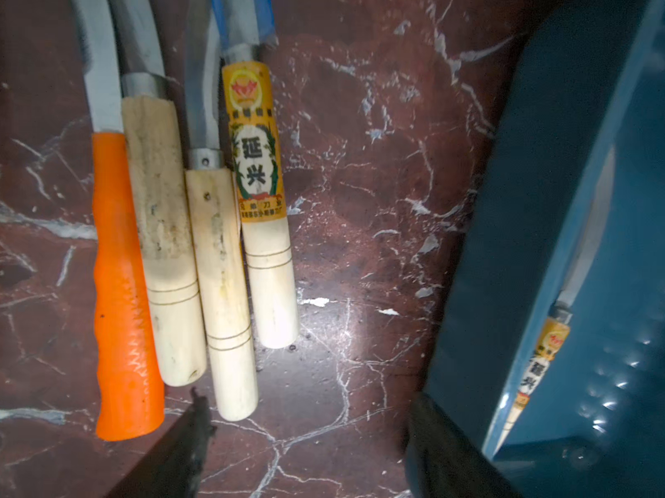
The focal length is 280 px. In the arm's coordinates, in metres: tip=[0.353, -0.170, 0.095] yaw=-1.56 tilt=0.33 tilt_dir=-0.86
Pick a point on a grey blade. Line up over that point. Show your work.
Grey blade: pixel (134, 23)
Spot straight below the gripper: (283, 323)
Gap right in the picture ~ -0.056 m
Gap up in the picture ~ 0.128 m
Picture right, in the arm's axes = (cos(yaw), sin(yaw)) = (cos(-1.56), sin(-1.56)) = (0.011, -1.000)
Picture up, in the arm's axes = (-sin(yaw), cos(yaw)) = (1.000, 0.011)
Move = gap right * picture right + gap up * picture up = -0.056 * (0.011, -1.000) + 0.128 * (1.000, 0.011) = (0.127, 0.057) m
Target = tip + move = (0.353, -0.170) + (0.127, 0.057) = (0.480, -0.113) m
Length of the move = sqrt(0.127**2 + 0.057**2) = 0.139 m
Already lined up (within 0.02 m)? 0.139 >= 0.02, so no
